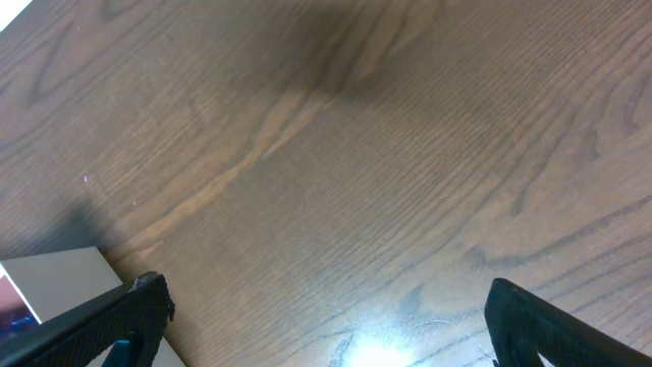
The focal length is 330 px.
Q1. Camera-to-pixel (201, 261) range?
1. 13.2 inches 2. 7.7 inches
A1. 1

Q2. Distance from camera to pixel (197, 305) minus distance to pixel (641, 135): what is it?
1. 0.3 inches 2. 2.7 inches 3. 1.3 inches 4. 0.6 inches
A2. 2

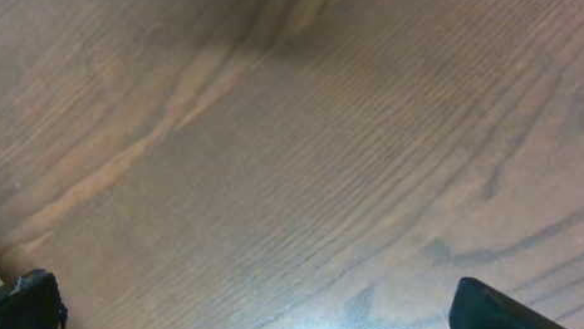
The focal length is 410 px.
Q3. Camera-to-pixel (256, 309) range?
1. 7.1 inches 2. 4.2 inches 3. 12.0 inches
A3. 3

